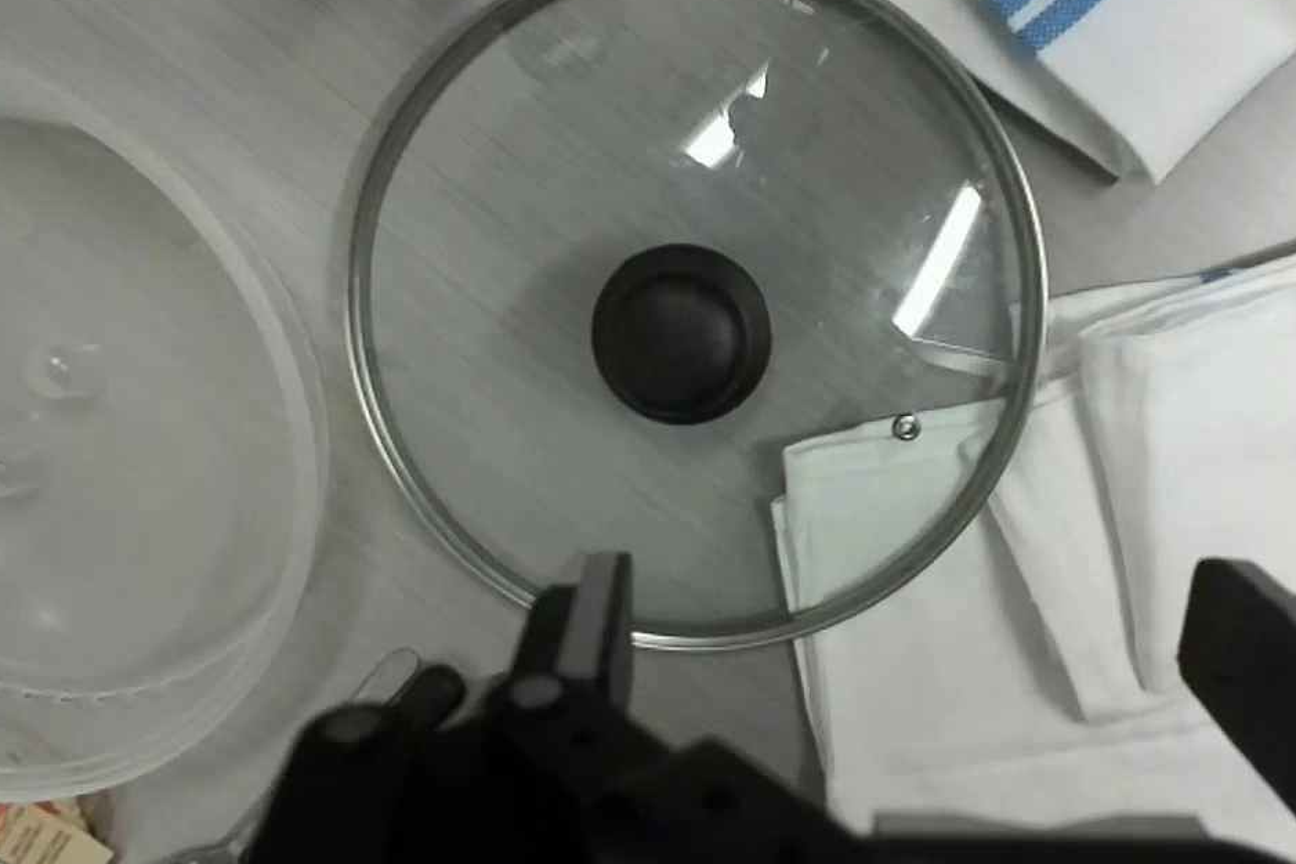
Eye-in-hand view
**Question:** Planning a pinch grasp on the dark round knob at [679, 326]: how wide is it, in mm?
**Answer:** Roughly 55 mm.

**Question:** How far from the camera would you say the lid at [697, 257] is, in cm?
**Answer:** Roughly 31.7 cm.

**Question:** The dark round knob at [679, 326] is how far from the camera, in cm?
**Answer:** Roughly 31.2 cm.

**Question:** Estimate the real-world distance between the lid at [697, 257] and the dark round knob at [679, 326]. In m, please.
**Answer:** Roughly 0.024 m.

